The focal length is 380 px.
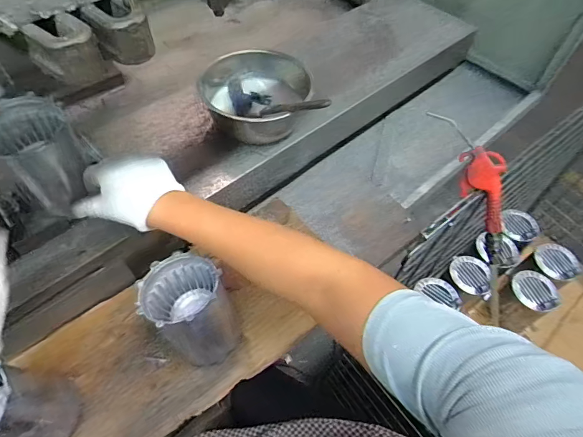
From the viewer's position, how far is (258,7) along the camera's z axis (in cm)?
115.6

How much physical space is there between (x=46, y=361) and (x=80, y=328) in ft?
0.177

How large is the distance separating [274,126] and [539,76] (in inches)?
24.41

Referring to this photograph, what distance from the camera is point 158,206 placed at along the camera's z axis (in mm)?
430

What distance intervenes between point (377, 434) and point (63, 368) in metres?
0.432

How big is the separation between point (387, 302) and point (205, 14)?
105.9cm

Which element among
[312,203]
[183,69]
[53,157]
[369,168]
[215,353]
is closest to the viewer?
[53,157]

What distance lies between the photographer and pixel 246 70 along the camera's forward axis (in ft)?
2.287

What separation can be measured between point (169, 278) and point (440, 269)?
0.745 metres

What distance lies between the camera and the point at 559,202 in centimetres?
156.0

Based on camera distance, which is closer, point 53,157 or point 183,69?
point 53,157

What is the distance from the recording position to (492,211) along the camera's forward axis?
0.606 metres

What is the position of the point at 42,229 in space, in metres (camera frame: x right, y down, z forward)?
(-0.304, 0.013, 0.465)

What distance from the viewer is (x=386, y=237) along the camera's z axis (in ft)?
2.068

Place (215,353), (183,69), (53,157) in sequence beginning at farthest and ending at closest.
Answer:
(183,69), (215,353), (53,157)

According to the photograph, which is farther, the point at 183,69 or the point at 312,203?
the point at 183,69

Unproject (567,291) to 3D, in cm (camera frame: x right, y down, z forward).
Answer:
(68.6, 18.2, 94.6)

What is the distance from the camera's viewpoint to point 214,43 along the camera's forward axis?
3.415 ft

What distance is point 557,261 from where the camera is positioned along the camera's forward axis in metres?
0.831

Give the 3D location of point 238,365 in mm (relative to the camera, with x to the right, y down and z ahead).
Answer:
(-69, 192, 496)

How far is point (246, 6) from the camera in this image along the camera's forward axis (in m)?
1.141

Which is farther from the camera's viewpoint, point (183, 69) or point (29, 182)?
point (183, 69)

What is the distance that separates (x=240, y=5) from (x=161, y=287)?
3.213 feet
